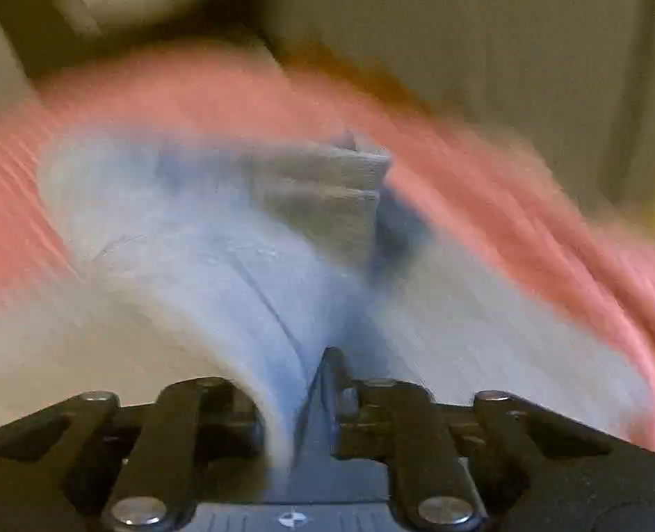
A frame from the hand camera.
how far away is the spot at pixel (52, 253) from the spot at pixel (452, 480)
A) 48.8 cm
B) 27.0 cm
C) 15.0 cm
B
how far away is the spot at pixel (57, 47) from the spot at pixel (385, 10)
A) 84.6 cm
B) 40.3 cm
A
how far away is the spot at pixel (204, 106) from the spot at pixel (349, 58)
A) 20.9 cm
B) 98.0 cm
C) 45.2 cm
B
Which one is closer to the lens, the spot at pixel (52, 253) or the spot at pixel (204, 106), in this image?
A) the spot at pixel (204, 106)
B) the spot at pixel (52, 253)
B
